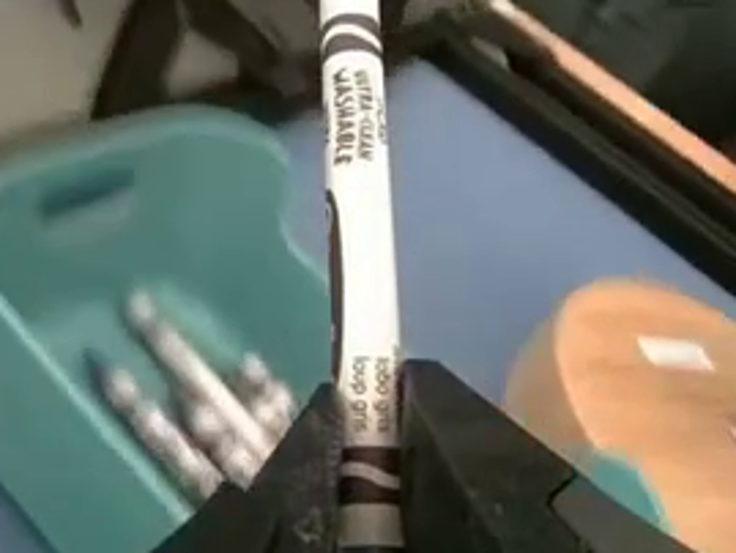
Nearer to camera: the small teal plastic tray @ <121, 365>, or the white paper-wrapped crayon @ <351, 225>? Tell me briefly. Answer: the white paper-wrapped crayon
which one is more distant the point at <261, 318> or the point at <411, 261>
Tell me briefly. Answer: The point at <411, 261>, by depth.
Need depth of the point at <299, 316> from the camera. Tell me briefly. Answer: Looks like 9.7 inches.
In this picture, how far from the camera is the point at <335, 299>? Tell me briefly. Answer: Estimated at 4.1 inches.
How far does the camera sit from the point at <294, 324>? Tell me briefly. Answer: 9.7 inches.
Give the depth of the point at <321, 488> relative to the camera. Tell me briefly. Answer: Roughly 2.9 inches.
